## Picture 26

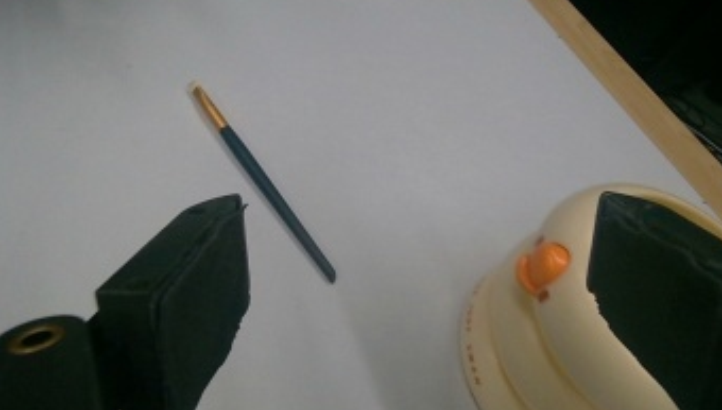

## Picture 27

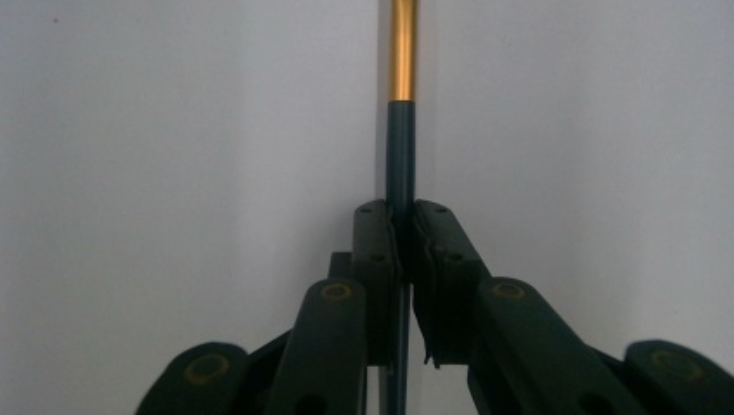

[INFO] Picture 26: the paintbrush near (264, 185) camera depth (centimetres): 25.1
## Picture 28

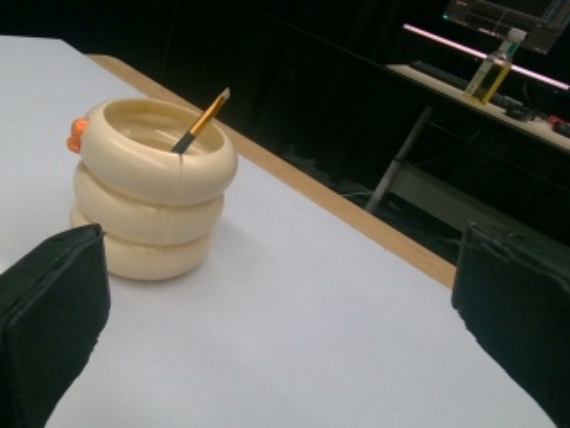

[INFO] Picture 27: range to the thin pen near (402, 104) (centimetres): 9.4
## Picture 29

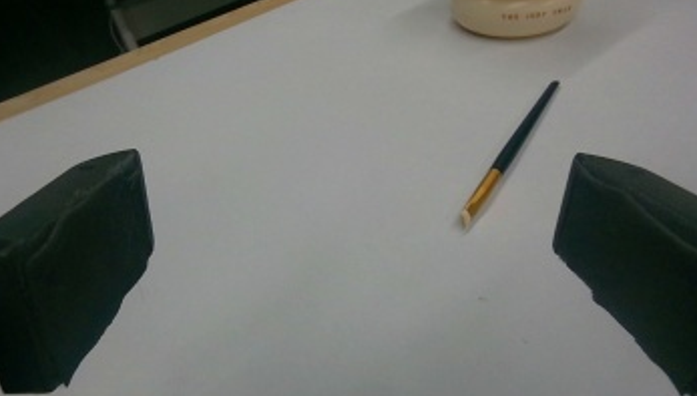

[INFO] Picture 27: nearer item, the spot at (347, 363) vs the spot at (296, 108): spot at (347, 363)
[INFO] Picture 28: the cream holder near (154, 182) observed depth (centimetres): 21.4
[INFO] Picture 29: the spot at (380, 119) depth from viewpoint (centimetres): 29.4
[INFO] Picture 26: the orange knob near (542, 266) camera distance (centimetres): 16.0
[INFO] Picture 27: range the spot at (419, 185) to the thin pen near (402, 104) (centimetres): 2.4
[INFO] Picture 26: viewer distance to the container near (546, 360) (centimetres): 16.7
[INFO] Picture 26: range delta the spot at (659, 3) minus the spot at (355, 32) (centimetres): 91.8
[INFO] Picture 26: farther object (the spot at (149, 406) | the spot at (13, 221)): spot at (13, 221)
